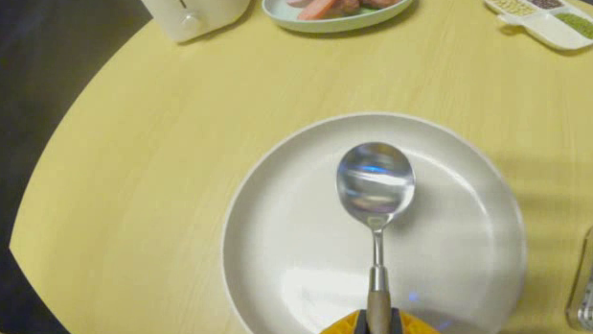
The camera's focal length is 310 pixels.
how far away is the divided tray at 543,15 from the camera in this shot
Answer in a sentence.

I'd estimate 11.2in.

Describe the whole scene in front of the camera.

A light wooden table with a curved edge holds a large pale plate, and a metal spoon with a brownish handle is over it, its handle meeting the orange and black gripper at the bottom. Along the top are part of a white object with a knob, a pale dish with pinkish items on it, and a white divided tray holding small grains or beans. Part of another object shows at the right edge, and the area beyond the table on the left is dark.

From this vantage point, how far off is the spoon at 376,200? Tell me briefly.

Roughly 7.0in from the viewpoint.

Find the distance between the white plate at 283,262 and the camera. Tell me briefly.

Close to 9.1in.

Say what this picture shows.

A spoon with a metal bowl is over a large pale plate on a light wooden table, with a few other dishes and objects near the edges.

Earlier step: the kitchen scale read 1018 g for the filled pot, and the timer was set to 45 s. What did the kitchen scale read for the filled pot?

1018 g

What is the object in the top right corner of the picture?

A white divided tray

